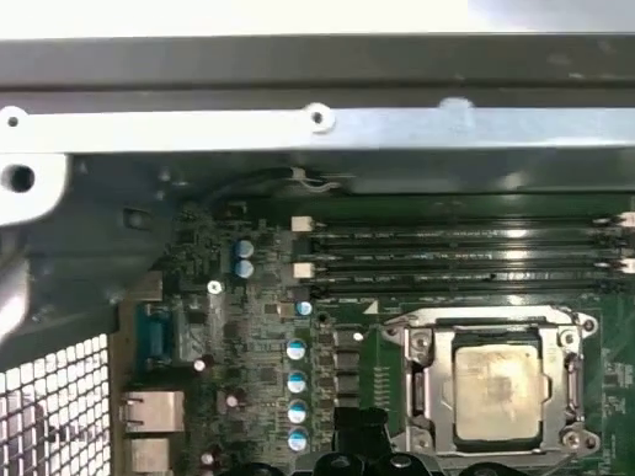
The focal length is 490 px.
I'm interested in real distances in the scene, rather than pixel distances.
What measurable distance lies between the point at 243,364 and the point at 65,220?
0.137 metres

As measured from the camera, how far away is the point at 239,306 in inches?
8.98

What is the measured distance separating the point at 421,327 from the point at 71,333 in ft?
0.471

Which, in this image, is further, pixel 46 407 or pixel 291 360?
pixel 291 360

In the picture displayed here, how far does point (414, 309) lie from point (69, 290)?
0.489 feet

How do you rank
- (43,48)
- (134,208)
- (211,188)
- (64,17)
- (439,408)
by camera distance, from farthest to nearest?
(64,17) → (439,408) → (211,188) → (134,208) → (43,48)

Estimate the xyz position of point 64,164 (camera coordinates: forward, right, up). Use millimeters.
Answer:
(82, -42, 12)

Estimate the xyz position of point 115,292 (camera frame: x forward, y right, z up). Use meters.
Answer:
(0.159, -0.065, -0.018)

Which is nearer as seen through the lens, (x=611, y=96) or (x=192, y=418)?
(x=611, y=96)

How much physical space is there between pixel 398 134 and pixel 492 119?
0.052 ft

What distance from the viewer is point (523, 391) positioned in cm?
21.9

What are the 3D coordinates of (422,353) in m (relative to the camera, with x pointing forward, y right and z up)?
(0.222, 0.048, -0.053)

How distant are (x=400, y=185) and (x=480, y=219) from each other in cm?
4.2

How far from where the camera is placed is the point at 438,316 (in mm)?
226

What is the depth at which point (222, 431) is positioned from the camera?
8.93 inches

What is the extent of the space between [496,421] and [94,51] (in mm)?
215

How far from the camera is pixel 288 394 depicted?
227mm

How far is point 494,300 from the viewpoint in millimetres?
227

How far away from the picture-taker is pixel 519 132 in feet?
0.263

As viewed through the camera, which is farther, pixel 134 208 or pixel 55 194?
pixel 134 208

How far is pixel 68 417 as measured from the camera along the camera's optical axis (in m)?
0.160

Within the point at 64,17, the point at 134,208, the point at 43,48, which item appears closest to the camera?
the point at 43,48

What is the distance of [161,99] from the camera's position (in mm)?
80
